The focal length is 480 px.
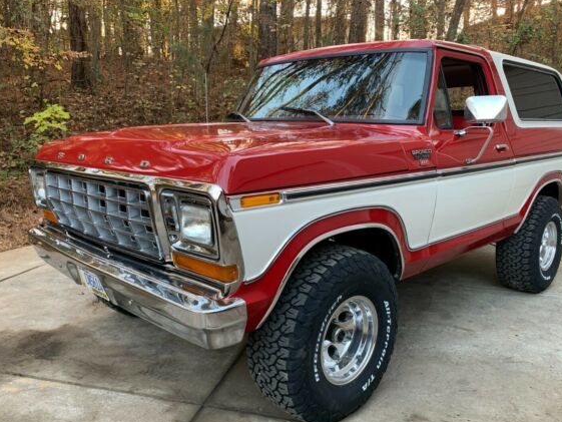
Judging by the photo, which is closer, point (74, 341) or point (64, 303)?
point (74, 341)

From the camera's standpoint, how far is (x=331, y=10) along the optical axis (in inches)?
555

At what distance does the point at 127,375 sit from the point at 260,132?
1.64m

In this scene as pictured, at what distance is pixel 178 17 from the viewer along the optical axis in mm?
12857

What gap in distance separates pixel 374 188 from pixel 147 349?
187 cm

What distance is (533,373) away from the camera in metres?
2.82

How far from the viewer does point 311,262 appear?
7.53 ft

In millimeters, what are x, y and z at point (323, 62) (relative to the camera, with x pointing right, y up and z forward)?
(298, 1049, 3408)

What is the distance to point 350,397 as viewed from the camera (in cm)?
241

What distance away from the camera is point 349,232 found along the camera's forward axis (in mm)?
2519

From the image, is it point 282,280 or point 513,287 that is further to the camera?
point 513,287

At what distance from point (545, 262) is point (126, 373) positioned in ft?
11.8

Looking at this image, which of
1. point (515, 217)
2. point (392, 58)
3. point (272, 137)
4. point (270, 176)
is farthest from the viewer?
point (515, 217)

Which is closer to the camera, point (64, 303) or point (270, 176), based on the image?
point (270, 176)

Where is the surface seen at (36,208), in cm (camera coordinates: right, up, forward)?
(-342, 3, 672)

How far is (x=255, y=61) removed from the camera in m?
13.8

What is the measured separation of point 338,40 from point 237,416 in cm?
1010

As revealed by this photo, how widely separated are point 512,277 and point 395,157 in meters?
2.12

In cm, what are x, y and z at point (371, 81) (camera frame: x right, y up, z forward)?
(58, 83, 308)

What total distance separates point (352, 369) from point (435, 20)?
10905 mm

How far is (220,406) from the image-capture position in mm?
2556

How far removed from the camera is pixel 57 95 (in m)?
10.4

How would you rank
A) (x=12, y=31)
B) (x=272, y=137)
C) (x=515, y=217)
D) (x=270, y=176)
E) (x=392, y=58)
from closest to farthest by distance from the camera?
(x=270, y=176) → (x=272, y=137) → (x=392, y=58) → (x=515, y=217) → (x=12, y=31)
